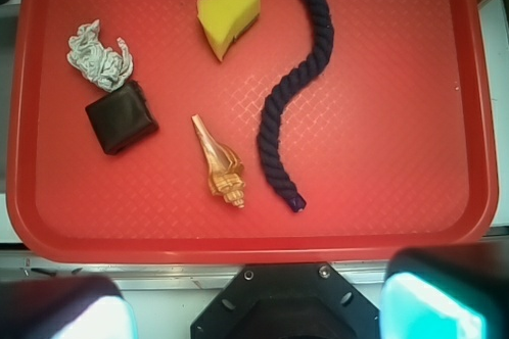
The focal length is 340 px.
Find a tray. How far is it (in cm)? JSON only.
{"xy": [411, 207], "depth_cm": 28.7}
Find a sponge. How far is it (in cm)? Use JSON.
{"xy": [228, 16], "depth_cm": 26.8}
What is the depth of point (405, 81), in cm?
29.8
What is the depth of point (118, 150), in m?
0.272
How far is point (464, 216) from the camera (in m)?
0.284
